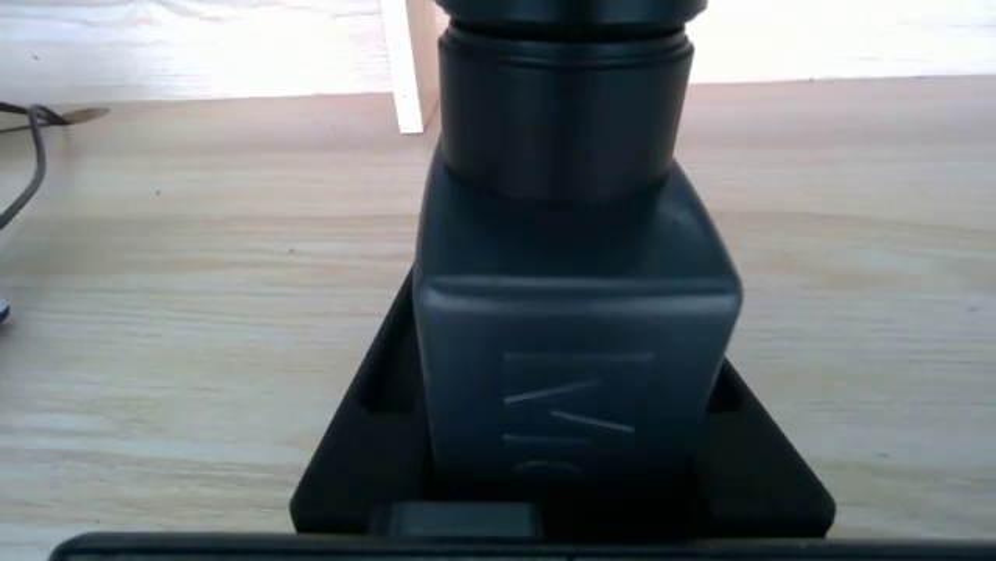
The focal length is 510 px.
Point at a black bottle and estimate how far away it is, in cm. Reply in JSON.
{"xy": [579, 293], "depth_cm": 5.7}
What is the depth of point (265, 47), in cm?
45.7
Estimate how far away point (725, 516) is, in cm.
6.5
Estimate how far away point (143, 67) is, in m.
0.480
